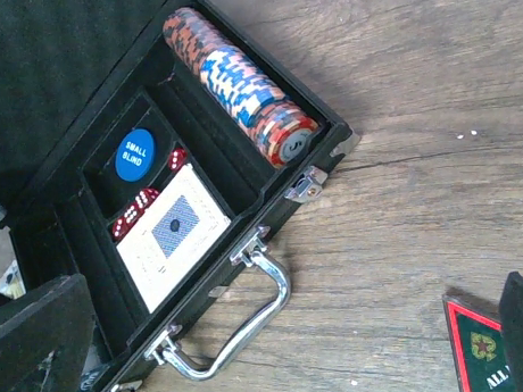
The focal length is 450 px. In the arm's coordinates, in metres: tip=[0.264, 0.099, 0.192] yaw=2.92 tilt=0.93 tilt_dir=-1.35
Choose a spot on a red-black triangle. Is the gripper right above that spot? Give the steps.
Red-black triangle: pixel (488, 390)
Where the gripper would land: (455, 310)
Offset right in the image ≈ 0.010 m
Offset up in the image ≈ -0.036 m
Image right, in the arm's axes = (cos(yaw), sin(yaw)) = (cos(2.92), sin(2.92)) = (-0.976, 0.220)
Image up, in the arm's axes = (-sin(yaw), cos(yaw)) = (-0.220, -0.976)
Move = offset right × image right + offset up × image up = 0.010 × (-0.976, 0.220) + (-0.036) × (-0.220, -0.976) = (-0.002, 0.037) m
Target = tip + move = (0.264, 0.099) + (-0.002, 0.037) = (0.262, 0.136) m
Length of the move = √((-0.002)² + 0.037²) = 0.037 m
Lined up (within 0.02 m)? 0.037 ≥ 0.02, so no
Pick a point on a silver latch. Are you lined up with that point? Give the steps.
Silver latch: pixel (308, 188)
Where the gripper would land: (455, 310)
Offset right in the image ≈ -0.078 m
Offset up in the image ≈ 0.073 m
Image right, in the arm's axes = (cos(yaw), sin(yaw)) = (cos(2.92), sin(2.92)) = (-0.976, 0.220)
Image up, in the arm's axes = (-sin(yaw), cos(yaw)) = (-0.220, -0.976)
Move = offset right × image right + offset up × image up = -0.078 × (-0.976, 0.220) + 0.073 × (-0.220, -0.976) = (0.060, -0.088) m
Target = tip + move = (0.264, 0.099) + (0.060, -0.088) = (0.324, 0.011) m
Length of the move = √(0.060² + (-0.088)²) = 0.107 m
Lined up (within 0.02 m)? 0.107 ≥ 0.02, so no
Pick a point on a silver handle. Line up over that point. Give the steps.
Silver handle: pixel (172, 353)
Where the gripper would land: (455, 310)
Offset right in the image ≈ -0.184 m
Offset up in the image ≈ -0.027 m
Image right, in the arm's axes = (cos(yaw), sin(yaw)) = (cos(2.92), sin(2.92)) = (-0.976, 0.220)
Image up, in the arm's axes = (-sin(yaw), cos(yaw)) = (-0.220, -0.976)
Move = offset right × image right + offset up × image up = -0.184 × (-0.976, 0.220) + (-0.027) × (-0.220, -0.976) = (0.186, -0.014) m
Target = tip + move = (0.264, 0.099) + (0.186, -0.014) = (0.450, 0.085) m
Length of the move = √(0.186² + (-0.014)²) = 0.187 m
Lined up already (within 0.02 m)? 0.187 ≥ 0.02, so no
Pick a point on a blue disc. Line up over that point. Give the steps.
Blue disc: pixel (134, 157)
Where the gripper would land: (455, 310)
Offset right in the image ≈ -0.259 m
Offset up in the image ≈ 0.129 m
Image right, in the arm's axes = (cos(yaw), sin(yaw)) = (cos(2.92), sin(2.92)) = (-0.976, 0.220)
Image up, in the arm's axes = (-sin(yaw), cos(yaw)) = (-0.220, -0.976)
Move = offset right × image right + offset up × image up = -0.259 × (-0.976, 0.220) + 0.129 × (-0.220, -0.976) = (0.224, -0.183) m
Target = tip + move = (0.264, 0.099) + (0.224, -0.183) = (0.488, -0.084) m
Length of the move = √(0.224² + (-0.183)²) = 0.289 m
Lined up already (within 0.02 m)? 0.289 ≥ 0.02, so no
